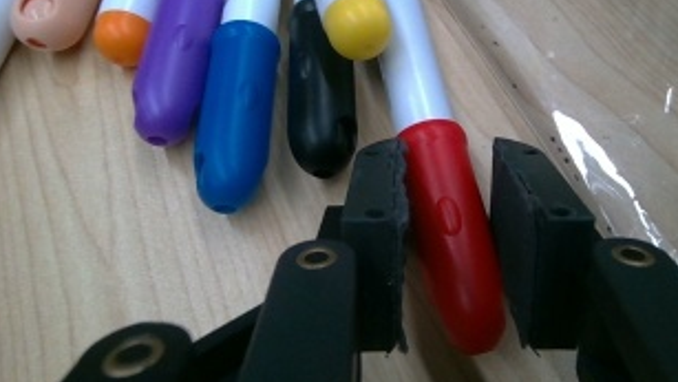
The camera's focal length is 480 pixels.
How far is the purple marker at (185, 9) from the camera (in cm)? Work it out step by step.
True size ≈ 1.6 cm
Edges: (157, 3), (219, 18)
Size in pixels = √((219 − 157)² + (18 − 3)²) = 64 px
Depth = focal length × true size / size in pixels = 480 × 1.6 / 64 = 12.0 cm
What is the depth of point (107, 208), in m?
0.113
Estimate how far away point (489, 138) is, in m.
0.122
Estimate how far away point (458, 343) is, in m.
0.088
